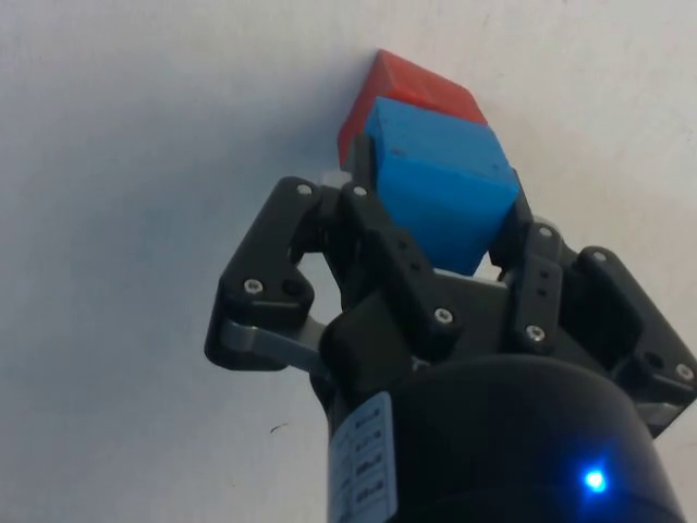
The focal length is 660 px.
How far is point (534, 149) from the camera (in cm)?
34.4
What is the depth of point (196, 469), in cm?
47.3
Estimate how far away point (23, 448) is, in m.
0.451
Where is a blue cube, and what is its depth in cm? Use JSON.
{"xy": [447, 177], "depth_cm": 21.1}
